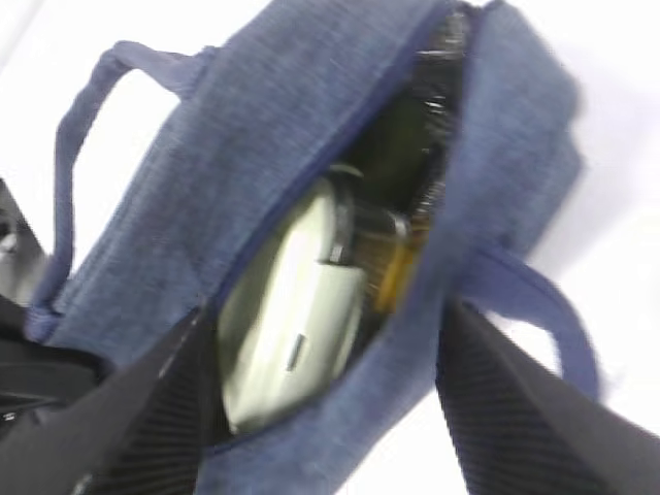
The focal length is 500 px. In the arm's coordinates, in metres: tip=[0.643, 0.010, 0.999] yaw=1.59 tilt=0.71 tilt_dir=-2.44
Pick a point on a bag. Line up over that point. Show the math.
Bag: pixel (278, 100)
Where the gripper would land: (487, 301)
Offset right in the picture ≈ -0.031 m
Offset up in the picture ≈ 0.072 m
Picture right, in the arm's axes = (cos(yaw), sin(yaw)) = (cos(1.59), sin(1.59)) = (-0.019, 1.000)
Picture up, in the arm's axes = (-sin(yaw), cos(yaw)) = (-1.000, -0.019)
Move = offset right × picture right + offset up × picture up = -0.031 × (-0.019, 1.000) + 0.072 × (-1.000, -0.019) = (-0.071, -0.032) m
Target = tip + move = (0.643, 0.010) + (-0.071, -0.032) = (0.572, -0.022) m
Length of the move = √((-0.071)² + (-0.032)²) = 0.078 m
Lined up to begin with (within 0.02 m)? 0.078 ≥ 0.02, so no
